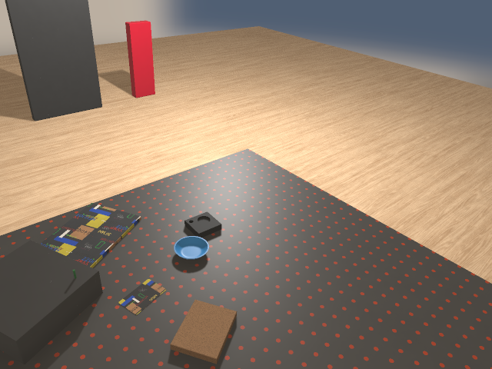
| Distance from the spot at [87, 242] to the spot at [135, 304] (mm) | 235 |
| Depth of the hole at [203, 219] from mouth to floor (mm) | 6 |
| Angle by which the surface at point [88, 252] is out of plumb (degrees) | 90 |
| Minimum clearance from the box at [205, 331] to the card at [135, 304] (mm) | 75 |
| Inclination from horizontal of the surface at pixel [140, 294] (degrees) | 0 |
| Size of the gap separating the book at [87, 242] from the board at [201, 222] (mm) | 119 |
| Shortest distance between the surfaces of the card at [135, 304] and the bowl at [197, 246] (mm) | 84 |
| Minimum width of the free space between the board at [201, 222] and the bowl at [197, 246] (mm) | 11 |
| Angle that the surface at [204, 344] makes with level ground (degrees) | 0 |
